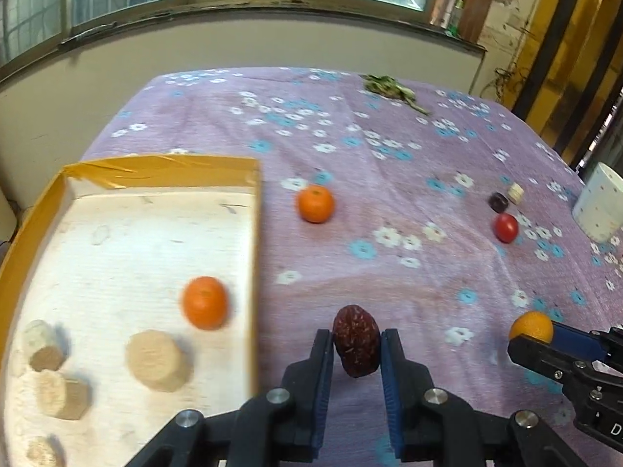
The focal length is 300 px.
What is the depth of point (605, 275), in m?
0.325
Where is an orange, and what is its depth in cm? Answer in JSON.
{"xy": [206, 301], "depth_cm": 17.3}
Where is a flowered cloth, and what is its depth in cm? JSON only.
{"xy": [409, 248], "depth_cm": 27.6}
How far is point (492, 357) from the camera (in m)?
0.216
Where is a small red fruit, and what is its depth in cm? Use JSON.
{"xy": [505, 226], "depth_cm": 30.0}
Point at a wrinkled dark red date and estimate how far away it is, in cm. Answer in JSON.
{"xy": [355, 330], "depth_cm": 11.9}
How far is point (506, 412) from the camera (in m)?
0.187
